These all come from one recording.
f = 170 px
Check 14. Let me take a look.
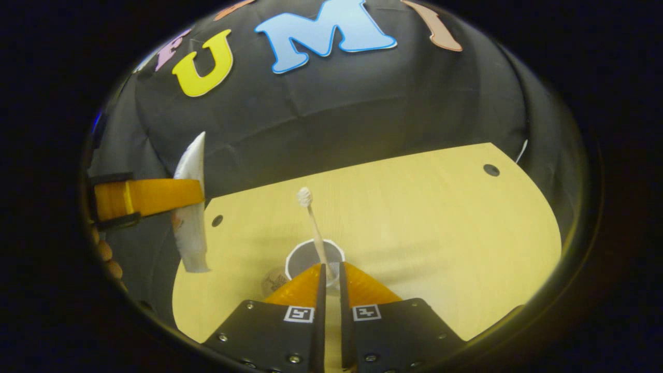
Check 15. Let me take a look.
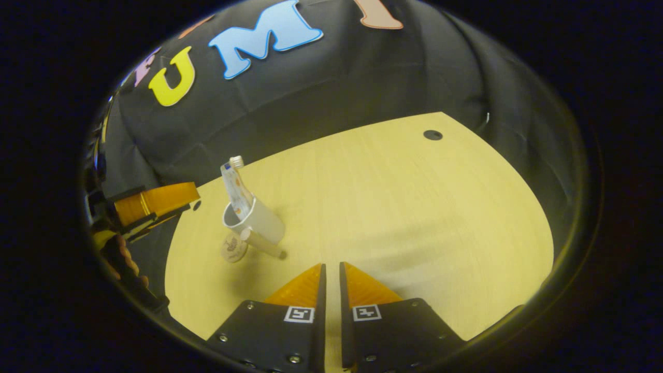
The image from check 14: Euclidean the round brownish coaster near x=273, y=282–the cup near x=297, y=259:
12.8 cm
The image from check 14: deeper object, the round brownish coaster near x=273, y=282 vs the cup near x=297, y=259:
The round brownish coaster
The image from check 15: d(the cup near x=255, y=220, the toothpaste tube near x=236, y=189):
6.2 cm
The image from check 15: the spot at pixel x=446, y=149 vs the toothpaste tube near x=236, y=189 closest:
The toothpaste tube near x=236, y=189
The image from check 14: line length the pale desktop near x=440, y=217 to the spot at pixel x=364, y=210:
16.2 cm
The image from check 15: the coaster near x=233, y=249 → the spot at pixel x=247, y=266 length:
6.6 cm
